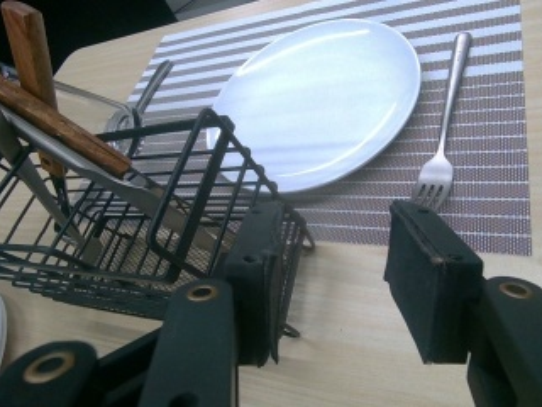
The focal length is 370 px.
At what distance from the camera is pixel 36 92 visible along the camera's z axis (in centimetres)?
20.5

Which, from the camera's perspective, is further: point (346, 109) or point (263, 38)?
point (263, 38)

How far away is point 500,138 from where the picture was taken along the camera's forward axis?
0.809ft

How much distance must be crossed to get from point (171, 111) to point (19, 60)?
249 millimetres

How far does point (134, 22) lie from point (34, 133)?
1575 millimetres

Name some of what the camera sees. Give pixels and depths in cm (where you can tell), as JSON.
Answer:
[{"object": "fork", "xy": [442, 128], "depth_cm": 26.5}, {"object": "black wire basket", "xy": [114, 229]}, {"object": "white plate", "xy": [326, 94], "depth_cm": 33.6}]

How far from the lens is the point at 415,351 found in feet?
0.679

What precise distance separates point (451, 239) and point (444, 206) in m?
0.181

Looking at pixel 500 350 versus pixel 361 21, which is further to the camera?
pixel 361 21

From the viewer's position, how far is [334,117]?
1.041 ft

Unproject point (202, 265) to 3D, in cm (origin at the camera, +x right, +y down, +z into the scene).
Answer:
(-5.4, 5.0, 30.3)

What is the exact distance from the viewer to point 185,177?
1.215 feet

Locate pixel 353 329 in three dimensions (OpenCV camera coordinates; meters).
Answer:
(0.052, 0.080, 0.229)

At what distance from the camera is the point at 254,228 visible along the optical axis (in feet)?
0.303

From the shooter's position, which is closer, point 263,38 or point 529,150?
point 529,150

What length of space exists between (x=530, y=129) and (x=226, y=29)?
1.259 ft

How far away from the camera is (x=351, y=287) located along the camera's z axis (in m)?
0.242

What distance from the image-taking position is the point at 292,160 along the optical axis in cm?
31.3
